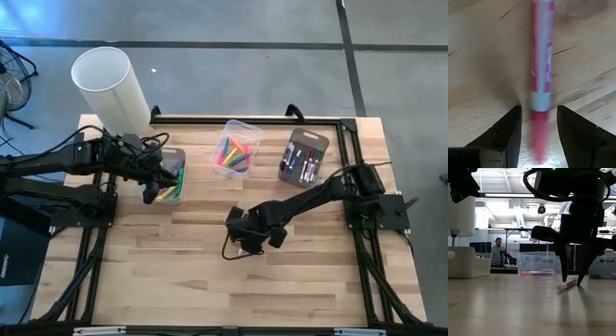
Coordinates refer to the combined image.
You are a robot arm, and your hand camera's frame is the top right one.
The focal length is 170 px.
What's the distance from the claw tips to the red marker located at (541, 58), in cm? Just the number.
3.5

